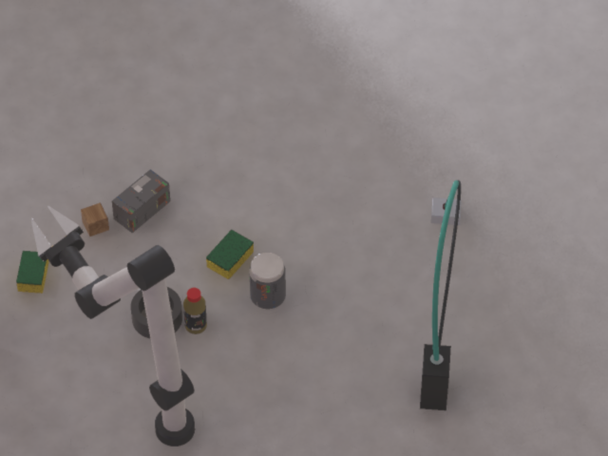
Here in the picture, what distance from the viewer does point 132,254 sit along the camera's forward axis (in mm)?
5243

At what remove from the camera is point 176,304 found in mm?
5103

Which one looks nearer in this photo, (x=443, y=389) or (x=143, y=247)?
(x=443, y=389)

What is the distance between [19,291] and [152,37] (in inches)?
30.75

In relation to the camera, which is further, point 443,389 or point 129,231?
point 129,231

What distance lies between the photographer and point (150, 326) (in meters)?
4.664

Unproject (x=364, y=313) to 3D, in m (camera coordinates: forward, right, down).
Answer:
(5.147, 0.130, 0.186)

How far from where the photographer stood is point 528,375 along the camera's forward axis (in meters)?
5.051

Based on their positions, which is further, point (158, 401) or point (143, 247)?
point (143, 247)

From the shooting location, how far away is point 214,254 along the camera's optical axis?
5.197m

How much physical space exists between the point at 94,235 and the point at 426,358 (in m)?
0.836

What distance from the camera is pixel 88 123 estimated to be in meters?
5.465

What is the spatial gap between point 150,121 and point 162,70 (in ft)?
0.504

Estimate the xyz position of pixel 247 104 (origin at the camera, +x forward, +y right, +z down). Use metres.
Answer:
(5.499, -0.130, -0.284)

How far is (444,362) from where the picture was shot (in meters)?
4.917

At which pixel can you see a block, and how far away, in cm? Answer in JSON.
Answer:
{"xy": [95, 219], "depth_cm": 524.1}

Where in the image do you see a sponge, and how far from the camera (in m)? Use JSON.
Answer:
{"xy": [31, 273], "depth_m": 5.166}

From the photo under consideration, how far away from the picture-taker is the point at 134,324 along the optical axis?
5.109 m

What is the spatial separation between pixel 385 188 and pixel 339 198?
10.6cm
